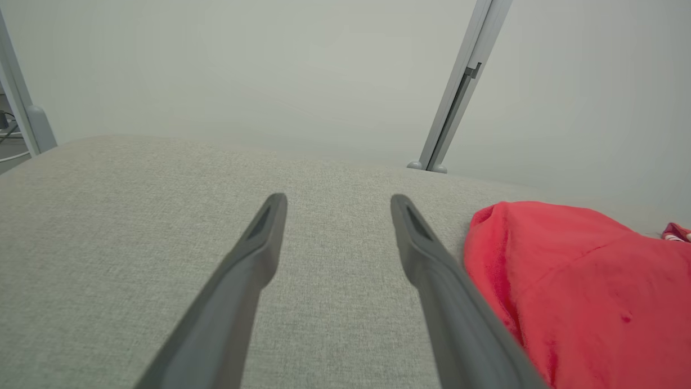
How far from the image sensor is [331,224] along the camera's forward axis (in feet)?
0.903

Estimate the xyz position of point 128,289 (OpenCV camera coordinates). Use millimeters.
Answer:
(-152, 67, 191)

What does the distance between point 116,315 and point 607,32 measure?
91.2 centimetres

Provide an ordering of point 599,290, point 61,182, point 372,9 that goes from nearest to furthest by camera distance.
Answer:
point 599,290 → point 61,182 → point 372,9

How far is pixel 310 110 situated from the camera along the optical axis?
0.651 meters

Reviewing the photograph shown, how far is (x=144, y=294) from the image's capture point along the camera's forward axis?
190mm

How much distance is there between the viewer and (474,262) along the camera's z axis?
232 millimetres

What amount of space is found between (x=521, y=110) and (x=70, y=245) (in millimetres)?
819

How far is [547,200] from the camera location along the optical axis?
40.9 centimetres

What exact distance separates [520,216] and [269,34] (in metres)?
0.571

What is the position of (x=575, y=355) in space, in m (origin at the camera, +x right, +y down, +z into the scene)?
(0.144, 0.101, 0.167)

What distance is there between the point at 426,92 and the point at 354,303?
559 mm

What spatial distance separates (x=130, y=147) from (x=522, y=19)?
744mm

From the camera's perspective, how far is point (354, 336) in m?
0.189

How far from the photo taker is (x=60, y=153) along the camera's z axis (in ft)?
1.077

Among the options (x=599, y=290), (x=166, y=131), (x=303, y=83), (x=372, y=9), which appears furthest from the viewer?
(x=166, y=131)

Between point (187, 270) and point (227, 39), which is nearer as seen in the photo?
point (187, 270)

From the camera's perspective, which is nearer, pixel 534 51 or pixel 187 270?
pixel 187 270

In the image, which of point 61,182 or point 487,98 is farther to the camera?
point 487,98

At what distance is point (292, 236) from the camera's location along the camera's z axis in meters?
0.254

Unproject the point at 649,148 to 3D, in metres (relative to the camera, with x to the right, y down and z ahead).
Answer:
(0.834, -0.124, 0.700)

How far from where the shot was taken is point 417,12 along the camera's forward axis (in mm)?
537

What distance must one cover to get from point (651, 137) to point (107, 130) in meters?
1.430
